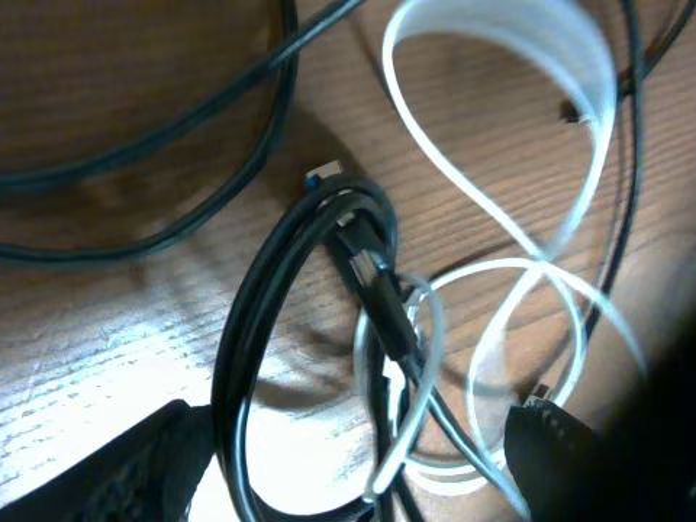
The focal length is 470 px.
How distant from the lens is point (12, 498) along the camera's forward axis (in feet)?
0.402

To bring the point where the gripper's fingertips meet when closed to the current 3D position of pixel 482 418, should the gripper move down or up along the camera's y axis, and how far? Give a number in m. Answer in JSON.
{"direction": "down", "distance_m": 0.033}

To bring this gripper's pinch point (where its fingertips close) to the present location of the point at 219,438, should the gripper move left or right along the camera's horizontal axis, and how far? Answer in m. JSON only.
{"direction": "left", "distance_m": 0.031}

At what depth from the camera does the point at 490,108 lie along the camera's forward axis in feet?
0.564

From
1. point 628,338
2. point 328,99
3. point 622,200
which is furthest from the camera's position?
point 628,338

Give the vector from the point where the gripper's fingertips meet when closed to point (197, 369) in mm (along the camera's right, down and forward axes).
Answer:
(-46, -2, 44)

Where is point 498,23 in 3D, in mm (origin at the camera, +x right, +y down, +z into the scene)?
(54, -85, 167)

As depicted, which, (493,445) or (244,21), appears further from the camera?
(493,445)

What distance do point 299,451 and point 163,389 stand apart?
52 millimetres

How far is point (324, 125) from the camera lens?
0.144 meters

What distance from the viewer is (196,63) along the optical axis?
4.90 inches

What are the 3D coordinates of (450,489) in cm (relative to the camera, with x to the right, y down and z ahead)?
(4.3, 9.6, 19.6)

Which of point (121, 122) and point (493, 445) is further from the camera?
point (493, 445)

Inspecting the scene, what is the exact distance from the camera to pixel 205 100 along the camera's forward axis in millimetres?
126

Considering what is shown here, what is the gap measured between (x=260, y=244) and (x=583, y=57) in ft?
0.505

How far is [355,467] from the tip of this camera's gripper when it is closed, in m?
0.087

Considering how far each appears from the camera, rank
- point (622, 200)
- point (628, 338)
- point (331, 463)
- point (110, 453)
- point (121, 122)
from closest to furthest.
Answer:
point (110, 453), point (121, 122), point (331, 463), point (622, 200), point (628, 338)

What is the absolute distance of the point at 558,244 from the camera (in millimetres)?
201

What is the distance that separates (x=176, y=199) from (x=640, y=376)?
0.252 meters

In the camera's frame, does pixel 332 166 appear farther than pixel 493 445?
No

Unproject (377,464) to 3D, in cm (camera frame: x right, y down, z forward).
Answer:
(1.1, 7.5, 17.3)

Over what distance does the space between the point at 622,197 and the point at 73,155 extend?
22.1 centimetres

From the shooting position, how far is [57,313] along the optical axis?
0.120 meters

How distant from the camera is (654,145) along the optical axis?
0.725ft

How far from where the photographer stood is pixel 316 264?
15.1 centimetres

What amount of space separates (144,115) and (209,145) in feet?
0.057

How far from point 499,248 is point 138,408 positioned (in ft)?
0.454
